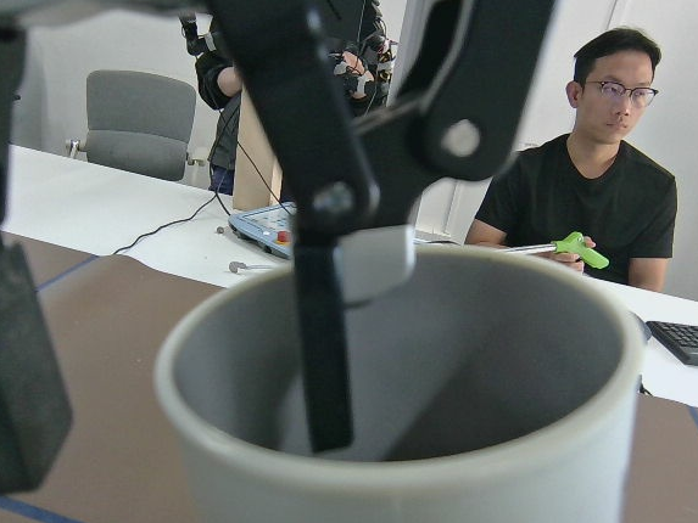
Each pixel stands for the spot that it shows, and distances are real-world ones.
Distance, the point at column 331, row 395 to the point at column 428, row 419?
5.6 centimeters.
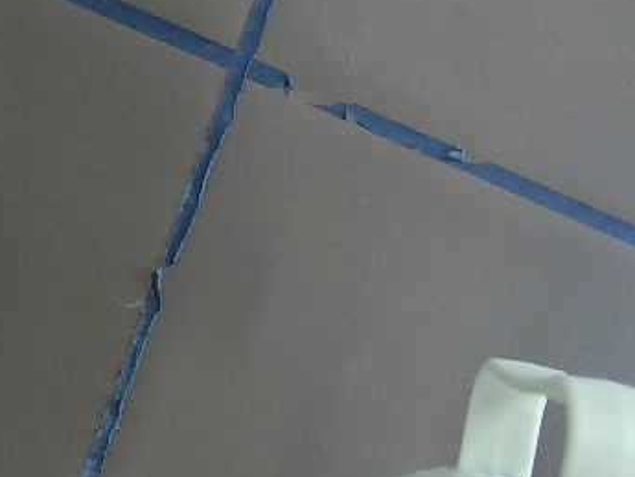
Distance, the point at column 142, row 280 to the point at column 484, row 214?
18.1 centimeters.
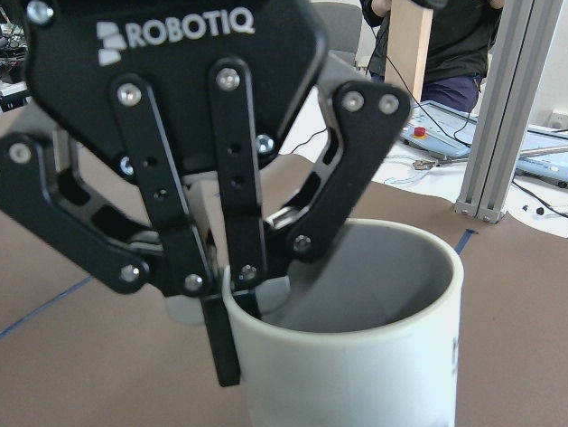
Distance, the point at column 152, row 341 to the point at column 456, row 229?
45.4 centimeters.
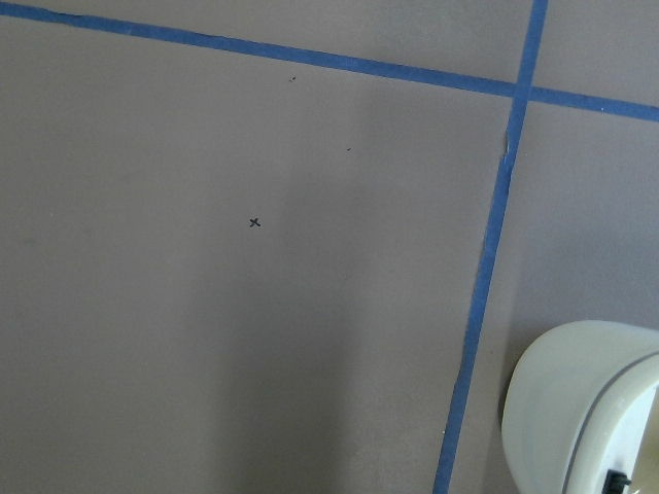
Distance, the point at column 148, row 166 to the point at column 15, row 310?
15.1 centimeters.
